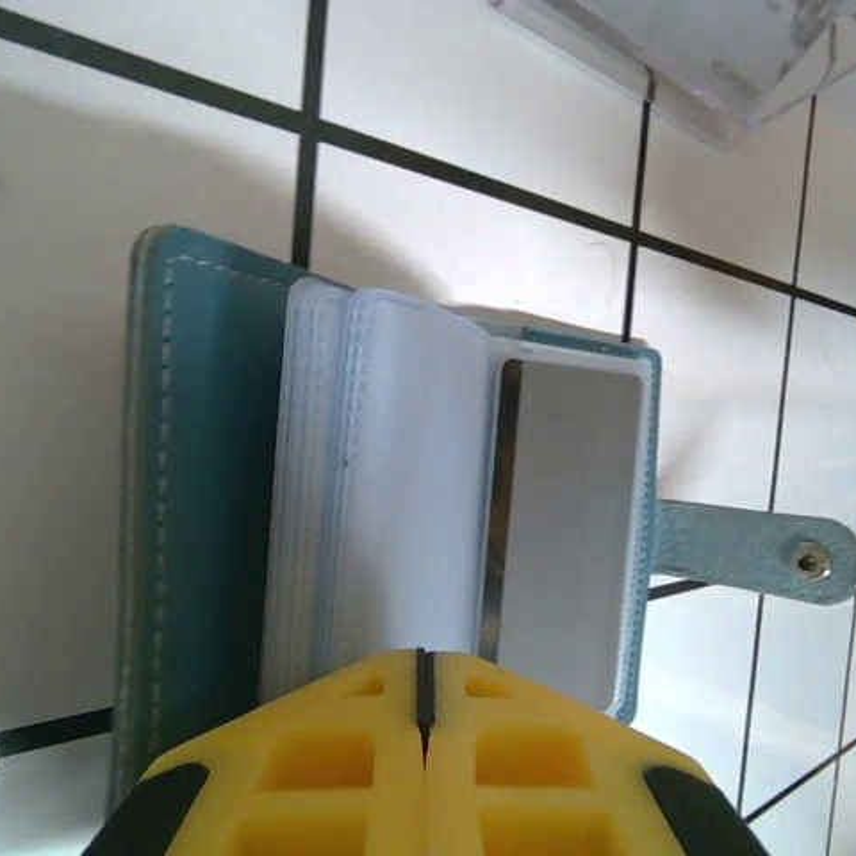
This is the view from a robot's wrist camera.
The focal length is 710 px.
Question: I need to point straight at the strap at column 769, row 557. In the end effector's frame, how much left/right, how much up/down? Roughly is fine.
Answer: 9cm right and 4cm down

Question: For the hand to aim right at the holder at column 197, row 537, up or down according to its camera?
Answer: Up

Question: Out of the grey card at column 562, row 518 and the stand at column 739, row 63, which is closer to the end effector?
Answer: The grey card

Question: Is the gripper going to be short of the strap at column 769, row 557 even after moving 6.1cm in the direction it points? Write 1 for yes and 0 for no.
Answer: 1

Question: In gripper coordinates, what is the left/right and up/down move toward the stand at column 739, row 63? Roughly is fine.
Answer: 8cm right and 8cm up

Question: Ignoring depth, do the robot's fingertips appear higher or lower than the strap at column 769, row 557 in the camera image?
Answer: Lower

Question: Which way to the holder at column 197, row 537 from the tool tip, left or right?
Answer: Left

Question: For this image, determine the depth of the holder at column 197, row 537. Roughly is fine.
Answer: About 8cm

